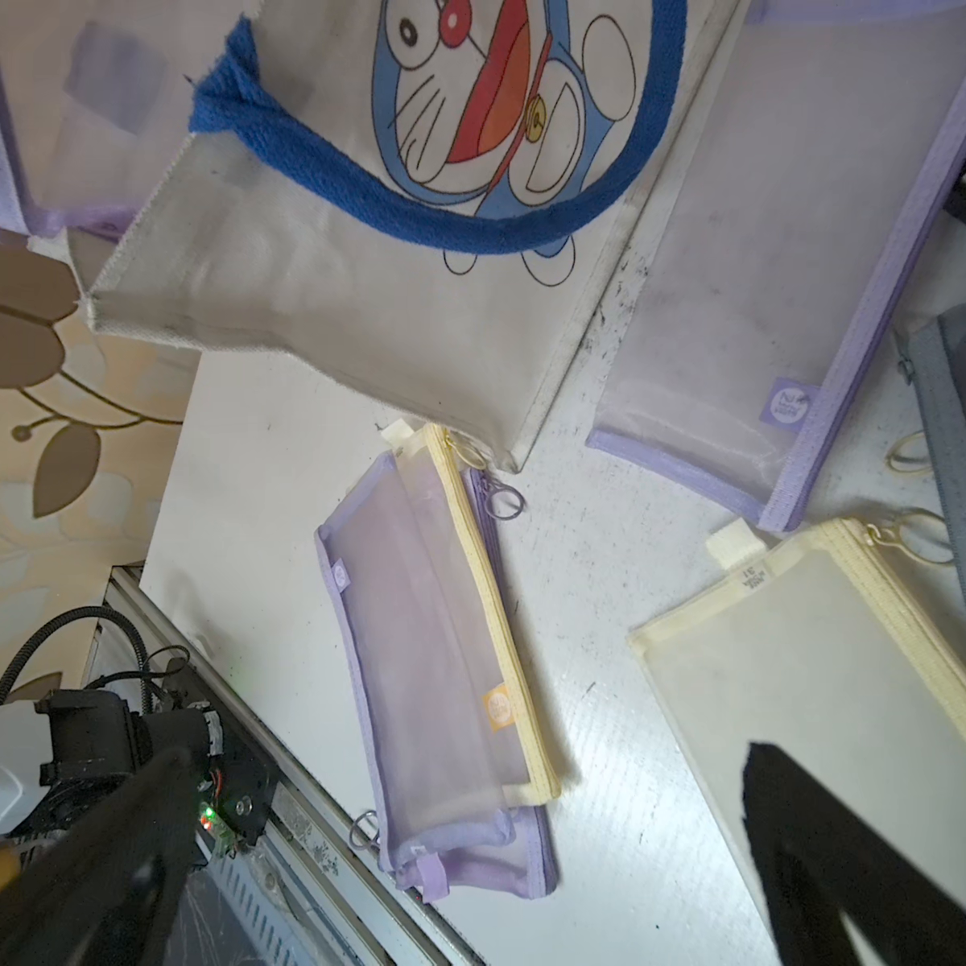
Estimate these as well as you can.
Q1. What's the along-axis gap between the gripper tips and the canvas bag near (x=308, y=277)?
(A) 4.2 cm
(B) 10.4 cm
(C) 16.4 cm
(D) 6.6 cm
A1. C

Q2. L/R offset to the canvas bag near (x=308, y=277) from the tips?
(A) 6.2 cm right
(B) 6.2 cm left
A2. B

